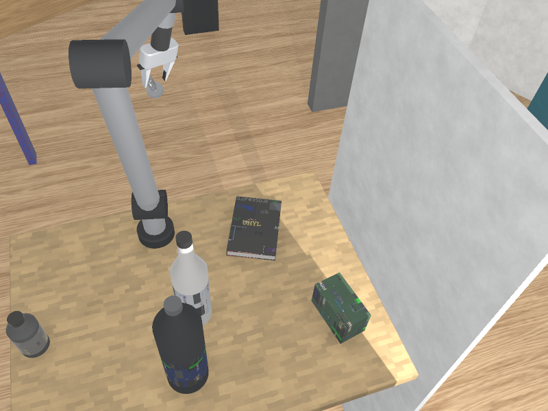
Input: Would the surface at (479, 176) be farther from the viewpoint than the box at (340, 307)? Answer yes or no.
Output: no
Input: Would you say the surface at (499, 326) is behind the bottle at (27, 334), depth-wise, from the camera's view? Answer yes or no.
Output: yes
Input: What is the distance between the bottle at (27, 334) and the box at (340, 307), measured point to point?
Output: 2.1 feet
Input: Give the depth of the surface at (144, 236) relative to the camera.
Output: 4.1 feet
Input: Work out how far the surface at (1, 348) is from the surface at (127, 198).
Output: 2.9 feet
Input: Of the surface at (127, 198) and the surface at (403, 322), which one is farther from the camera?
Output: the surface at (127, 198)
